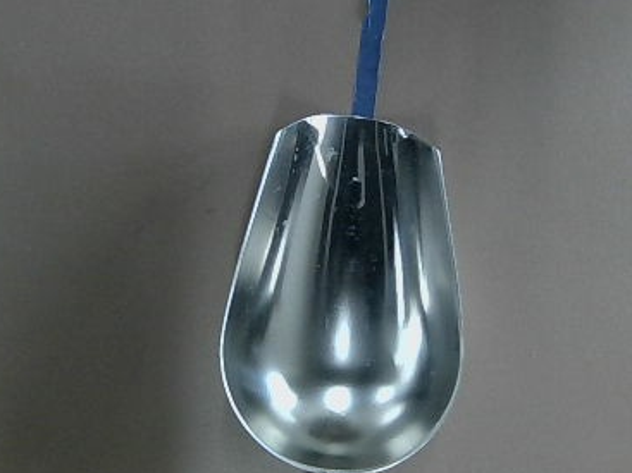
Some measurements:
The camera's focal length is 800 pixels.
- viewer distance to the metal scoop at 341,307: 33.2 centimeters
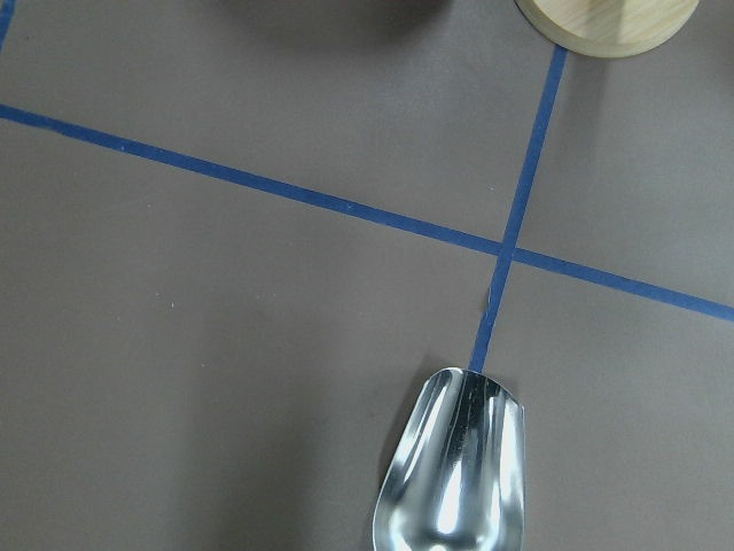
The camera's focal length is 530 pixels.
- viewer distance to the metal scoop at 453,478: 35.1 centimeters
